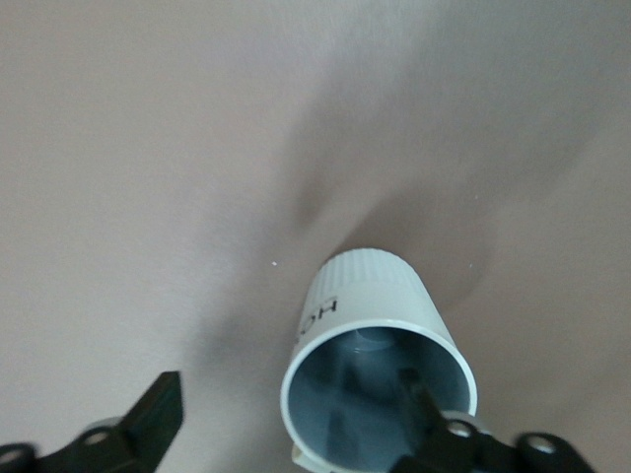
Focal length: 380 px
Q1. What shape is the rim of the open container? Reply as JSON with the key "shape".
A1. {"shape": "round"}

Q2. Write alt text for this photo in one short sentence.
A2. A robot gripper reaches around a cup lying on a plain surface.

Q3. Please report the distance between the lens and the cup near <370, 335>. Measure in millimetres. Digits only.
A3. 233

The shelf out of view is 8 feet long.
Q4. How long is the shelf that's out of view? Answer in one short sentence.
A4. The shelf is 8 feet long.

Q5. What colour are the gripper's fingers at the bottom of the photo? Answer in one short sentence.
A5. The gripper's fingers are black.

